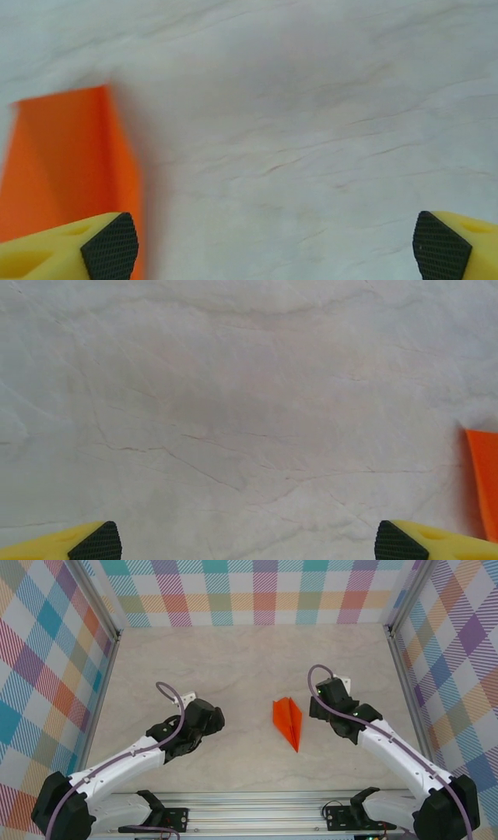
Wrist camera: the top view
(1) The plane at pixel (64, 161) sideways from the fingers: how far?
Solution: 0.149 m left to line up with the plane at pixel (64, 161).
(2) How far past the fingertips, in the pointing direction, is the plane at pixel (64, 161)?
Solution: About 0.127 m, forward only.
